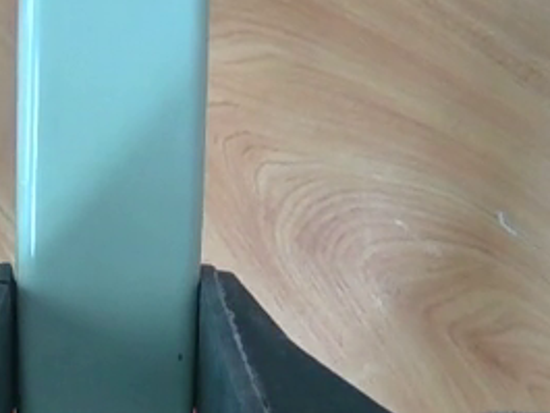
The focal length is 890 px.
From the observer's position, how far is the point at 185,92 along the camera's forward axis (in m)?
0.122

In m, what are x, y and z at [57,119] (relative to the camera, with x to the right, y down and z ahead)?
(-0.030, -0.012, 0.120)

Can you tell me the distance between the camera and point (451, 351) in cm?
24.1

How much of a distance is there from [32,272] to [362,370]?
0.142 metres

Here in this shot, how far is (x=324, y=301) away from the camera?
0.254 m

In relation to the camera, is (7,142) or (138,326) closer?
(138,326)

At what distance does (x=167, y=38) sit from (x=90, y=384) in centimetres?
5.1

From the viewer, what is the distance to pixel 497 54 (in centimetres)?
24.4

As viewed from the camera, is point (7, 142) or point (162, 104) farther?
point (7, 142)

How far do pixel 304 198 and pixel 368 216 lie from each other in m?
0.019

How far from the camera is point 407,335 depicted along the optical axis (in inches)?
9.64

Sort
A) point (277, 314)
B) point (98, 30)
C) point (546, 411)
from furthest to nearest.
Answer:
point (277, 314)
point (546, 411)
point (98, 30)

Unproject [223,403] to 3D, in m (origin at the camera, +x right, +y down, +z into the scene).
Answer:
(-0.006, 0.022, 0.101)

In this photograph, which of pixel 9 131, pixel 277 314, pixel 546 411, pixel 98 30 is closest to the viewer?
pixel 98 30

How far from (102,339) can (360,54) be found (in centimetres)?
15.2

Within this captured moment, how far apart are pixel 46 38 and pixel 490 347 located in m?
0.157

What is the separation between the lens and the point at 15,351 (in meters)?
0.127

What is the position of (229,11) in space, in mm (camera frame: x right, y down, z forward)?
(-15, -60, 273)

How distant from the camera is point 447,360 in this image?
0.241 meters

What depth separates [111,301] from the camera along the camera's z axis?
0.412ft

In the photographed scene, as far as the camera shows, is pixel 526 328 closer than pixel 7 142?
Yes

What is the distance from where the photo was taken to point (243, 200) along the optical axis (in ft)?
0.872
